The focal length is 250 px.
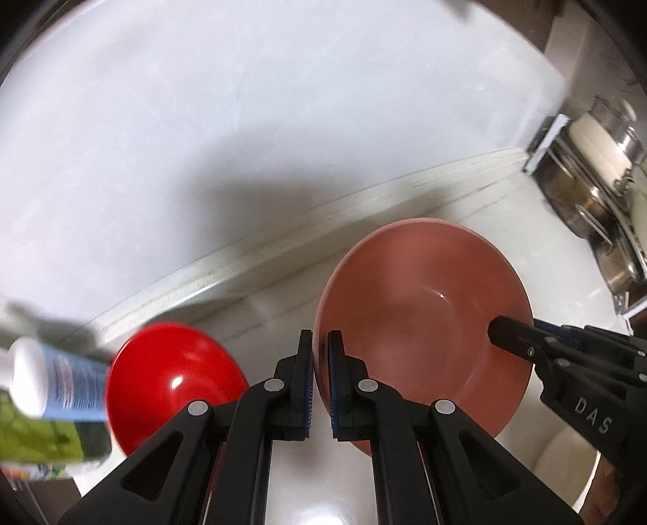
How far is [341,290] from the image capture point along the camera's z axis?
121 millimetres

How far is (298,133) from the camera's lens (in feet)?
0.395

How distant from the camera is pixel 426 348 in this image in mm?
134

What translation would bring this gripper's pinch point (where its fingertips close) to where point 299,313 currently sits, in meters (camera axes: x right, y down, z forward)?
(-0.018, -0.001, 0.078)

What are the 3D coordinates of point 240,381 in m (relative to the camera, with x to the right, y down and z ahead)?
(-0.046, 0.063, 0.129)

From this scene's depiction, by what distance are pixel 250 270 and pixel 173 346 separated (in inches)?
3.20

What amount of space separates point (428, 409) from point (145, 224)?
158 millimetres

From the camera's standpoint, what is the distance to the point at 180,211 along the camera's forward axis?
12.1cm

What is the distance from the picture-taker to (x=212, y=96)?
7.9cm

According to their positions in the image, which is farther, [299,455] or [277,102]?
[299,455]

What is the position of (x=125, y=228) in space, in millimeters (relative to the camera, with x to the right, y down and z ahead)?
(-108, -25, 105)

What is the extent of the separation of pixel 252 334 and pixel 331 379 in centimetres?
13.4

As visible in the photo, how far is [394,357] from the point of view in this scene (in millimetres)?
133

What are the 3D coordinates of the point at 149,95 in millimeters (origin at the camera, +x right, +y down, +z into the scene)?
(-68, -71, 62)

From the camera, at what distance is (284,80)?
89mm

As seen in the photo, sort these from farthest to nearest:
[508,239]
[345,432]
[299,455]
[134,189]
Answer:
[508,239]
[299,455]
[134,189]
[345,432]

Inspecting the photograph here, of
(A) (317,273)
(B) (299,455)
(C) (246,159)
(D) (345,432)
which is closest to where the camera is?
(D) (345,432)

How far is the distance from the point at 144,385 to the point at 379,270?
0.602 feet

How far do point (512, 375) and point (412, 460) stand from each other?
102mm

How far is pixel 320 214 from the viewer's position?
0.624ft

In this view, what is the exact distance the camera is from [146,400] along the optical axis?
13.5 cm

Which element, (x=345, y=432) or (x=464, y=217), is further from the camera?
(x=464, y=217)

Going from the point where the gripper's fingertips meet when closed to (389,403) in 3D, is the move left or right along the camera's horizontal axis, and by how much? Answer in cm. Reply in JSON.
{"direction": "right", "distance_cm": 2.1}

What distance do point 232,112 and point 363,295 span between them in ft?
0.373

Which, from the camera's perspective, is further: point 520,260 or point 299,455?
point 520,260

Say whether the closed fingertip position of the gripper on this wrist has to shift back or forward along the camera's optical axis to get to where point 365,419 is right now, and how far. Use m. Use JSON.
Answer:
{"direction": "back", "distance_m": 0.065}

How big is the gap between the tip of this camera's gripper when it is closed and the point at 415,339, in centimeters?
5.6
